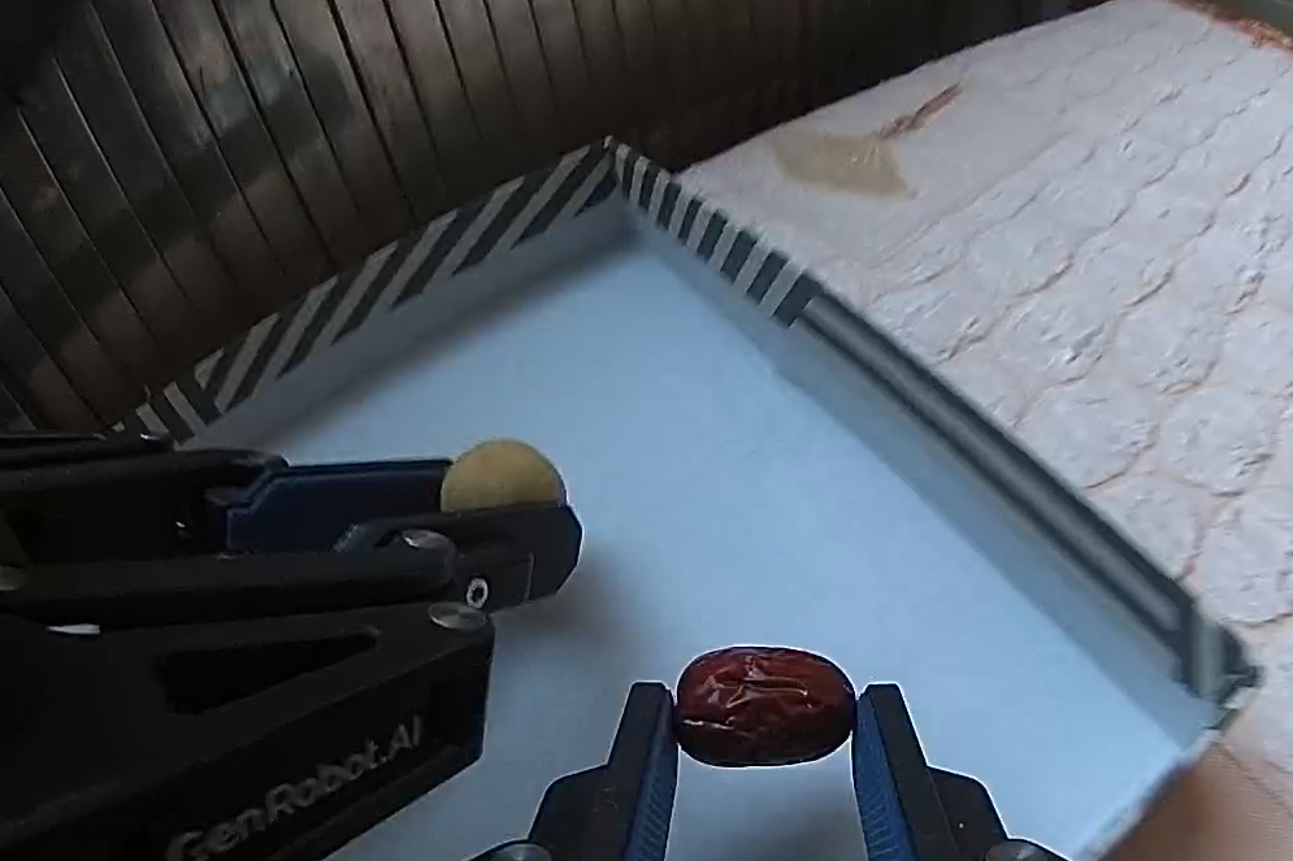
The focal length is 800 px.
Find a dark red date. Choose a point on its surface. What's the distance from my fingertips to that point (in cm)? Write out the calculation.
Where the fingertips would meet: pixel (754, 728), depth ≈ 12.9 cm
Dark red date: pixel (746, 701), depth ≈ 11.4 cm
Forward = object depth - fingertip depth = 11.4 - 12.9 = -1.5 cm
Right of the fingertips ≈ -0.1 cm
Down from the fingertips ≈ -0.8 cm
Straight-line distance = √(forward² + right² + down²) = √((-1.5)² + (-0.1)² + (-0.8)²) = 1.7 cm
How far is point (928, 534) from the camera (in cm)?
17.3
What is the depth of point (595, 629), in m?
0.168
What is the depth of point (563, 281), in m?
0.242
